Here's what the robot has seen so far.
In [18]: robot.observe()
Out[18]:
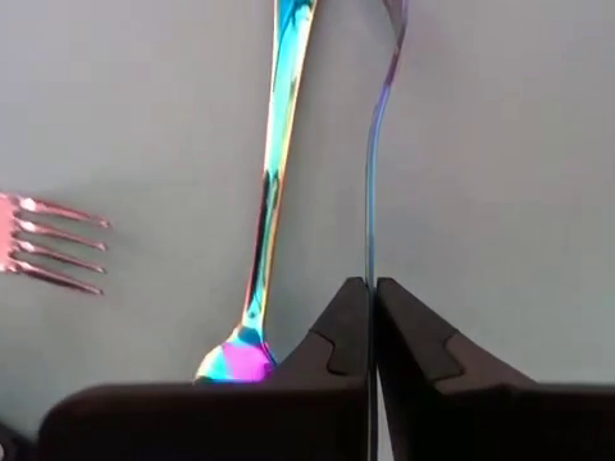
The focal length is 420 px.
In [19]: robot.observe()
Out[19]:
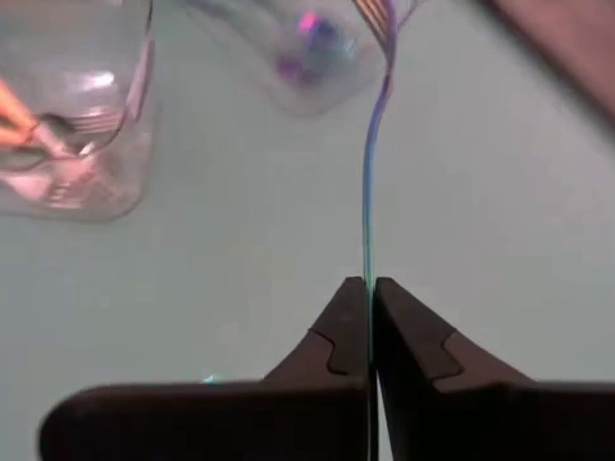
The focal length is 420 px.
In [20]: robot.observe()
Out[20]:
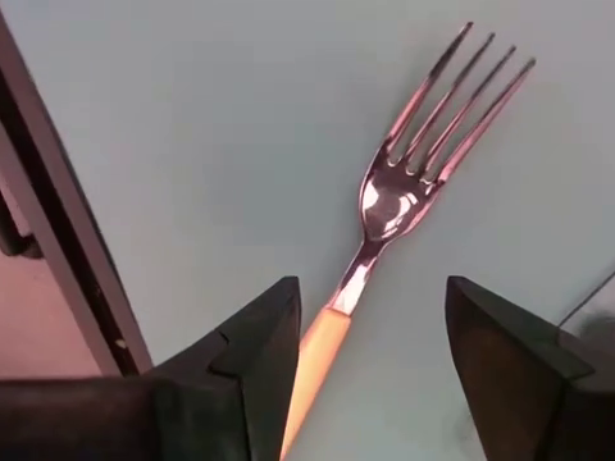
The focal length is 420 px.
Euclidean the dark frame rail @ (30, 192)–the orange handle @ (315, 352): 4.1 in
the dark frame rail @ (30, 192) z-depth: 5.3 in
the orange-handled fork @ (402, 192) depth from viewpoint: 5.2 in
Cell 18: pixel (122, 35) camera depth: 5.3 in
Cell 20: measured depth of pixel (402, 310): 5.8 in
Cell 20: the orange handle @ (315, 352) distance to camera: 5.5 in
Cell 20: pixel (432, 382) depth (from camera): 6.3 in
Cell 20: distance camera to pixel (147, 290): 5.8 in
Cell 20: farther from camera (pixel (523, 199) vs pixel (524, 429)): pixel (523, 199)
